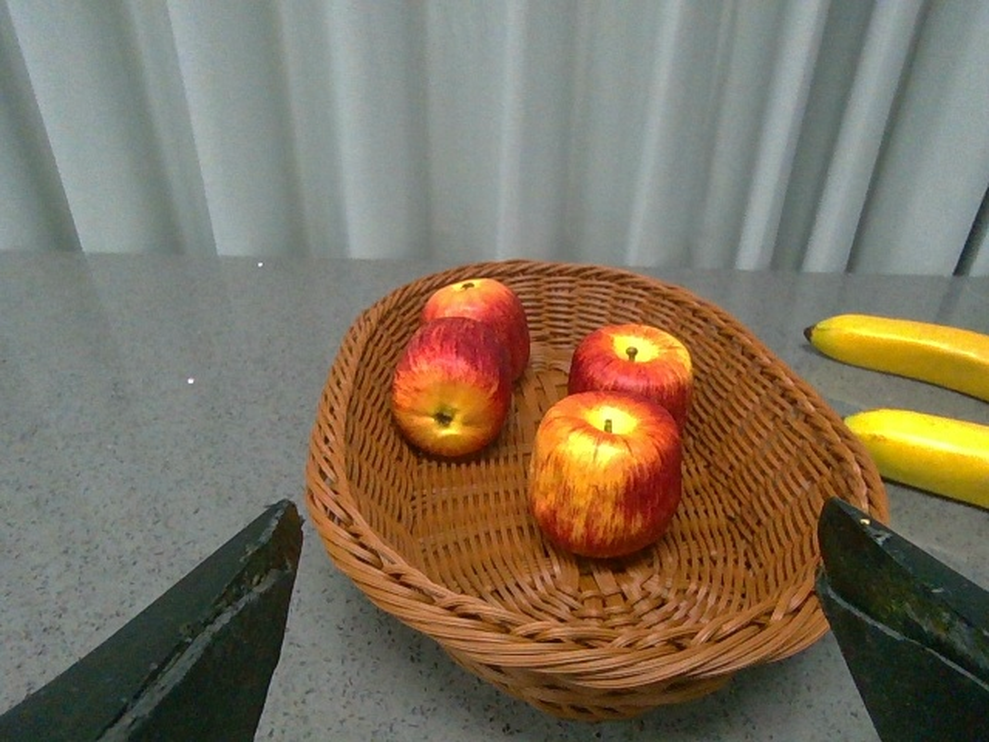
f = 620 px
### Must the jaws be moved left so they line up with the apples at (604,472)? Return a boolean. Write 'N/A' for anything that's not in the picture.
false

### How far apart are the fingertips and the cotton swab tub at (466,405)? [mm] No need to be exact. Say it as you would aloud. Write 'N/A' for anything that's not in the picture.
N/A

